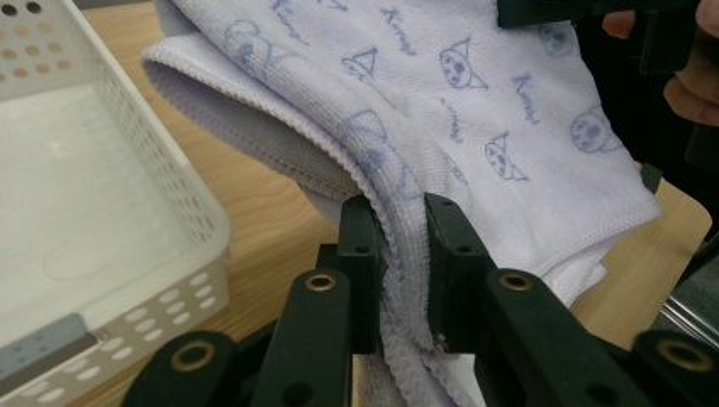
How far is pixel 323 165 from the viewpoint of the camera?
0.12 m

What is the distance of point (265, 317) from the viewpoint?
0.23 meters

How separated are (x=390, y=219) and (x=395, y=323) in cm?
2.6

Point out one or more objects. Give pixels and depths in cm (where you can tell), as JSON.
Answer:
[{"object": "basket", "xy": [194, 211]}, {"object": "folded layers", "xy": [399, 223], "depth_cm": 9.2}]

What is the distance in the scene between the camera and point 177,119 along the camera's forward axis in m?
0.33

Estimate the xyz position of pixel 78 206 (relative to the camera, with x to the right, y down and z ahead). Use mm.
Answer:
(-196, 2, 255)

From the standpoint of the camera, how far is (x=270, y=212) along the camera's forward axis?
0.28 meters

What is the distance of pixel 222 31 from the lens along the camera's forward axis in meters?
0.10

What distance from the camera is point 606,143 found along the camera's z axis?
20.0cm

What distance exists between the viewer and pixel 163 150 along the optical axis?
20.4 centimetres

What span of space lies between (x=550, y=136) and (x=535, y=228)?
0.174 feet

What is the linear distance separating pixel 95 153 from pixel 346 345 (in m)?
0.31

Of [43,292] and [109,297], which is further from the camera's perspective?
[43,292]

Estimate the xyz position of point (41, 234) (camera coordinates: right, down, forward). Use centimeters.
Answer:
(-20.7, 2.0, 23.7)

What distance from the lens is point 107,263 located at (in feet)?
0.76

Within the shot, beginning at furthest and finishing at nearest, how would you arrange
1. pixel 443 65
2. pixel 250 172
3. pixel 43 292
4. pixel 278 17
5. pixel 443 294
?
pixel 250 172
pixel 43 292
pixel 443 65
pixel 278 17
pixel 443 294

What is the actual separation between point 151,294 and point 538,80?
0.688 feet

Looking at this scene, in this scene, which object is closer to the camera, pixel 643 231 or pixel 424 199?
pixel 424 199
